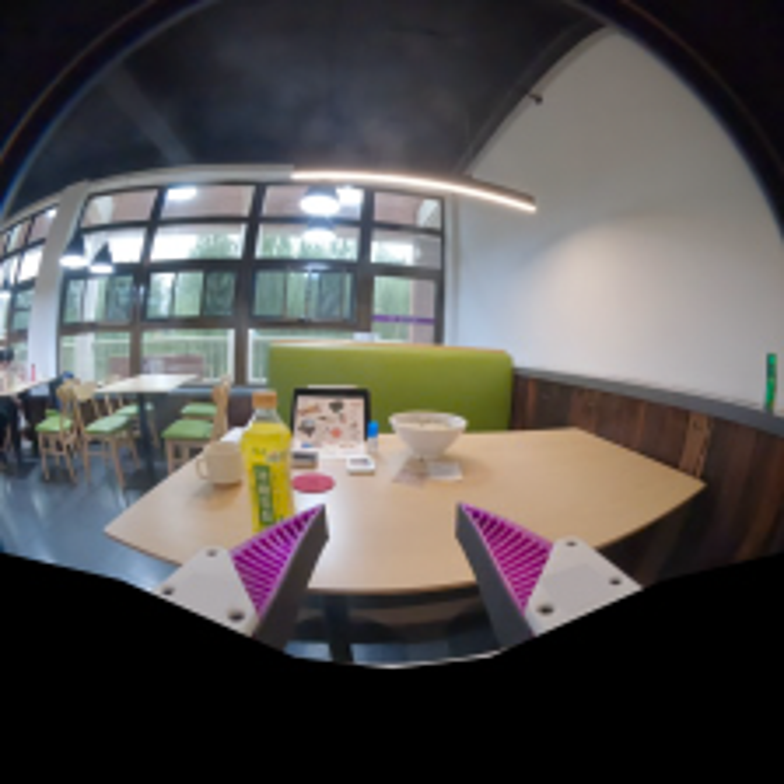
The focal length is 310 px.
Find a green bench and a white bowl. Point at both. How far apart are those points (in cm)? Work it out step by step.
Green bench: at (439, 372), depth ~ 161.1 cm
White bowl: at (428, 439), depth ~ 73.6 cm
Offset in the image plane ~ 26.3 cm
Depth offset = 161.1 - 73.6 = 87.5 cm
Distance = sqrt(offset in the image plane**2 + depth offset**2) = sqrt(26.3**2 + 87.5**2) = 91.4 cm
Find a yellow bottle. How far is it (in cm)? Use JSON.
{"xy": [267, 470], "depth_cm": 36.3}
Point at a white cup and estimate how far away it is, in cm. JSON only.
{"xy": [225, 456], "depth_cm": 52.5}
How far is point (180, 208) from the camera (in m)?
2.496
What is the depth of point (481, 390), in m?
1.659
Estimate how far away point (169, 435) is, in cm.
165.0
